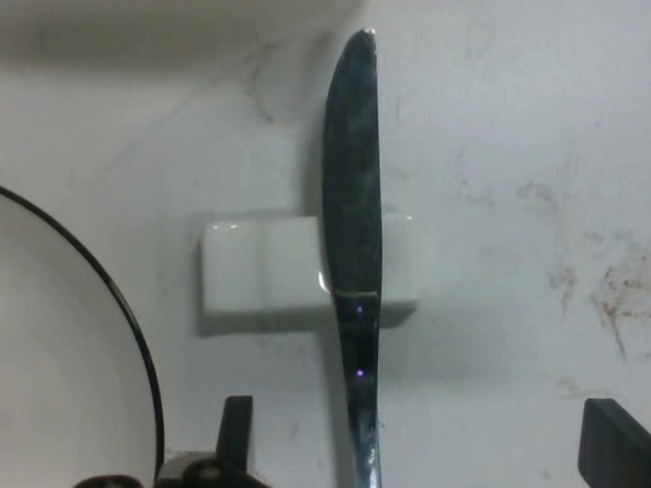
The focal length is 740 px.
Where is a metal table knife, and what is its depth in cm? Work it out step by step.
Location: (350, 166)
Opposite edges: (330, 284), (381, 282)
Apparent span = sqrt((381 - 330)^2 + (284 - 282)^2) = 51 px
True span: about 1.6 cm
Distance from the camera = focal length * true span / apparent span = 740 * 1.6 / 51 = 23.2 cm
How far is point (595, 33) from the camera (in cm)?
26.3
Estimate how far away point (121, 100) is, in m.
0.261
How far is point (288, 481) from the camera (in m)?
0.241
